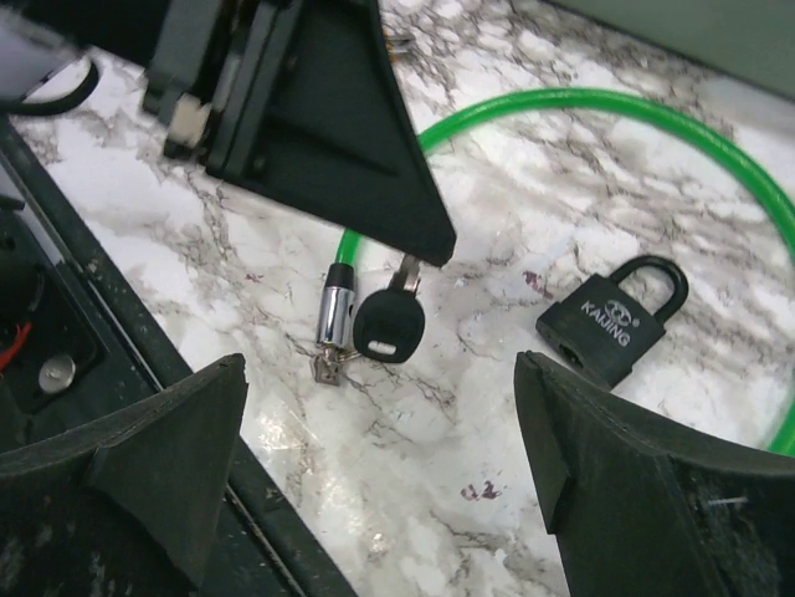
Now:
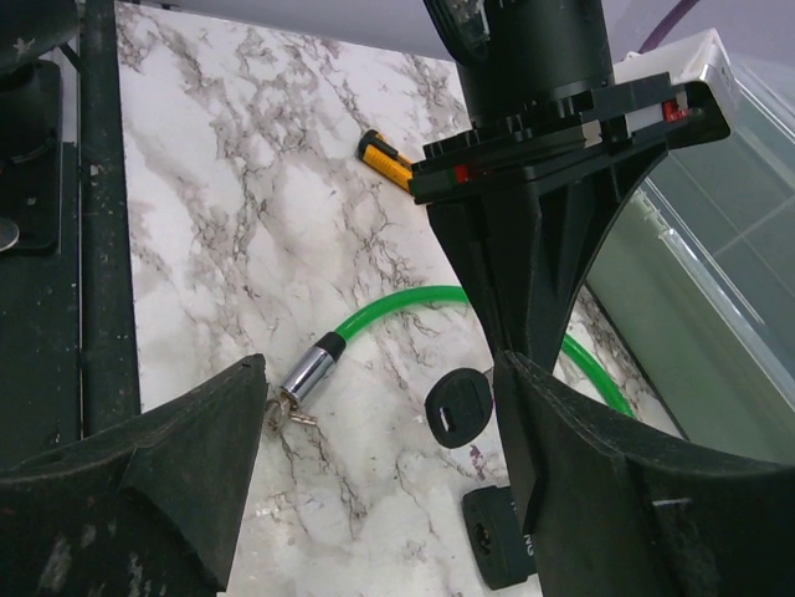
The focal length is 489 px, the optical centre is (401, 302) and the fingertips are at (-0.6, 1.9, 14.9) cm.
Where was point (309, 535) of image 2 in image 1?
[415, 442]
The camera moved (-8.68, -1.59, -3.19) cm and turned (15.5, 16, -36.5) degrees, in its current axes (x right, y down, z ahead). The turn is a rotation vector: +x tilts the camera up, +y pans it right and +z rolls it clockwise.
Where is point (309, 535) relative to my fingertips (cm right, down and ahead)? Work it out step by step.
In image 1: (415, 442)
Lens distortion: small
With the camera's turn undone = (415, 442) rotated by (-15.5, -16, 36.5) degrees = (127, 535)
Disparity in x = 127 - 309 = -182 px
Pixels from centre = 127 - 401 = -274 px
Depth = (focal length * move right - pixels from centre * move ahead) / disparity = (489 * (-8.68) - (-274) * (-3.19)) / (-182) = (-4244.52 - 874.06) / (-182) = -5118.58 / (-182) = 28.1 cm
Right of the camera = (x - centre x) * depth / focal length = (309 - 401) * 28.1 / 489 = -5.3 cm
Down from the camera = (y - centre y) * depth / focal length = (535 - 302) * 28.1 / 489 = 13.4 cm
Offset = (right, down, depth) - fingertips = (-5.3, 13.4, 28.1) - (-0.6, 1.9, 14.9) = (-4.7, 11.5, 13.2) cm
Would the fingertips close on that exact spot? no
